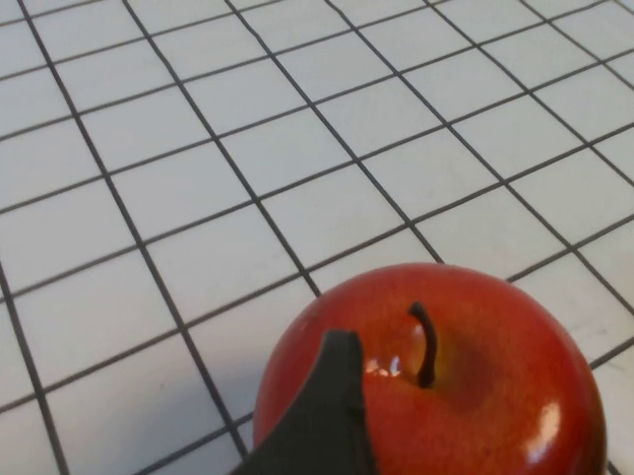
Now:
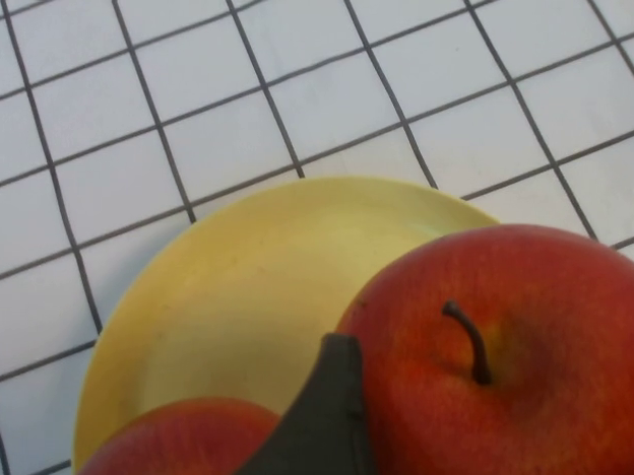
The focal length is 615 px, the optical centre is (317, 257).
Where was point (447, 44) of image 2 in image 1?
[155, 365]
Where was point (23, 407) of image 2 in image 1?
out of view
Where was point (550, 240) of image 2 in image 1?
moved
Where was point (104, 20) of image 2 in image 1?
out of view
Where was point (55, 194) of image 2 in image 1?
out of view
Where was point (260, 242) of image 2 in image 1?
out of view
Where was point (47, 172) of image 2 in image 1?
out of view
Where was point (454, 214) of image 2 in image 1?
out of view
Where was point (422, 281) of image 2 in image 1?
moved
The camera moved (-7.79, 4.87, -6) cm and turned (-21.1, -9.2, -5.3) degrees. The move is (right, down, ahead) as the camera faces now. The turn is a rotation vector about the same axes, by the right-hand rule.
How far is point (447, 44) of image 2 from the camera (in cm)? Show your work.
Same point in image 1: (155, 365)
Lens distortion: small
With the camera's turn undone = (155, 365) rotated by (21.1, 9.2, 5.3) degrees = (259, 125)
Parallax in x = 259 - 447 = -188 px
Pixels from centre = 259 - 317 = -58 px
Depth = (focal length * move right - pixels from centre * move ahead) / parallax = (615 * (-7.79) - (-58) * (-6)) / (-188) = (-4790.85 - 348) / (-188) = -5138.85 / (-188) = 27.3 cm
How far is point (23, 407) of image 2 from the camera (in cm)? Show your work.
Same point in image 1: out of view, so can't triangulate
Depth by eye ~ 24.0 cm
